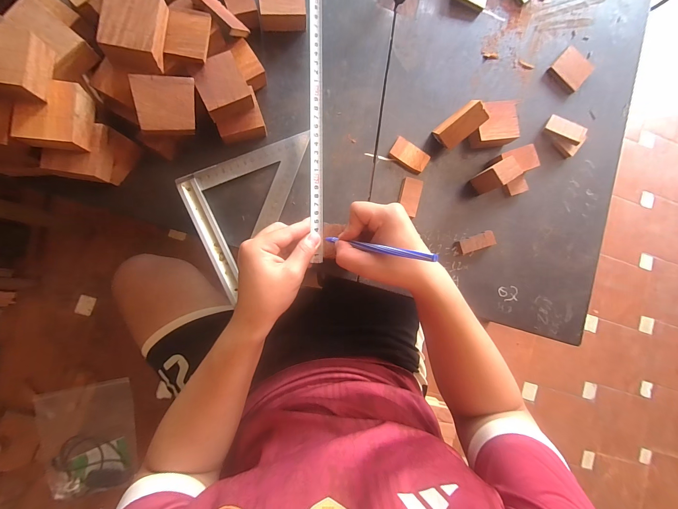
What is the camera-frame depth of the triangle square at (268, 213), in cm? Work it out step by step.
Opposite edges: (176, 188), (308, 138)
True size across the view ≈ 18.8 cm
Size in the image = √((308 - 176)² + (188 - 138)²) = 141 px
Focal length ≈ 290 px
Depth = focal length · true size / size in the image = 290 · 18.8 / 141 = 38.7 cm
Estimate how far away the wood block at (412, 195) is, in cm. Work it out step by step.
Opposite edges: (418, 179), (409, 216)
True size across the view ≈ 5.6 cm
Size in the image = √((418 - 409)² + (216 - 179)²) = 38 px
Depth = focal length · true size / size in the image = 290 · 5.6 / 38 = 42.7 cm
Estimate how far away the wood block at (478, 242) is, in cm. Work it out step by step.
Opposite edges: (457, 249), (494, 236)
True size across the view ≈ 5.7 cm
Size in the image = √((494 - 457)² + (249 - 236)²) = 39 px
Depth = focal length · true size / size in the image = 290 · 5.7 / 39 = 42.4 cm
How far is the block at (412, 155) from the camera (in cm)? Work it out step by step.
Opposite edges: (393, 144), (426, 166)
True size across the view ≈ 5.7 cm
Size in the image = √((426 - 393)² + (166 - 144)²) = 40 px
Depth = focal length · true size / size in the image = 290 · 5.7 / 40 = 41.3 cm
